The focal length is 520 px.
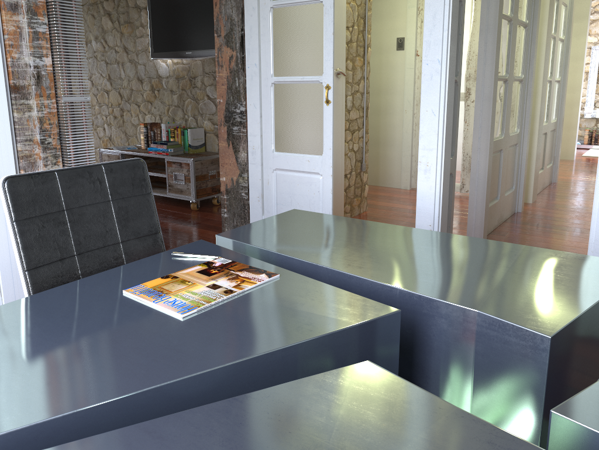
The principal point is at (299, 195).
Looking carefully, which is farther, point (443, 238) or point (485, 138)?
point (485, 138)

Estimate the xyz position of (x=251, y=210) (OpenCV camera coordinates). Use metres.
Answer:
(-0.31, 0.09, 3.36)

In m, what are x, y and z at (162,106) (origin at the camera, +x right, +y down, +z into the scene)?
(-1.46, -0.96, 5.53)

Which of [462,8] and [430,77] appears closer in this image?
[430,77]

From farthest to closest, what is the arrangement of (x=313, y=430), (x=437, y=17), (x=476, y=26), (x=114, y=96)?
(x=114, y=96) > (x=476, y=26) > (x=437, y=17) > (x=313, y=430)

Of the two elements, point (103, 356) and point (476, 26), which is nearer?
point (103, 356)

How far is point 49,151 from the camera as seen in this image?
190 centimetres

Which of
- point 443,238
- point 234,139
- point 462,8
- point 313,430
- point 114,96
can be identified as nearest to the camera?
point 313,430

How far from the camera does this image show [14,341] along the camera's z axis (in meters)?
0.98

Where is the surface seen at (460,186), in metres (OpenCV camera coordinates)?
(1.70, -0.11, 5.48)

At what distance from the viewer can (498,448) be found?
0.68 m

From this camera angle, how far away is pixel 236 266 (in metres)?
1.36

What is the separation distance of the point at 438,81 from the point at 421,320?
161 centimetres

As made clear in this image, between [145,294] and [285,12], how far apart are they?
7.32ft

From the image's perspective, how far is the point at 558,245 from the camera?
3729mm

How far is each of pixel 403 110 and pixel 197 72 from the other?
2.23 metres

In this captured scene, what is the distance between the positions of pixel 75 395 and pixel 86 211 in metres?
0.71

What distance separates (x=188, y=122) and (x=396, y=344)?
15.0 feet

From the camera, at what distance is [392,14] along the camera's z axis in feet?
18.2

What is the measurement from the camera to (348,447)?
0.69 metres

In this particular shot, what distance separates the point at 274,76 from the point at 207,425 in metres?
2.60

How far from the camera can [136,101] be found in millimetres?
5775

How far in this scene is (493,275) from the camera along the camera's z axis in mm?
1300
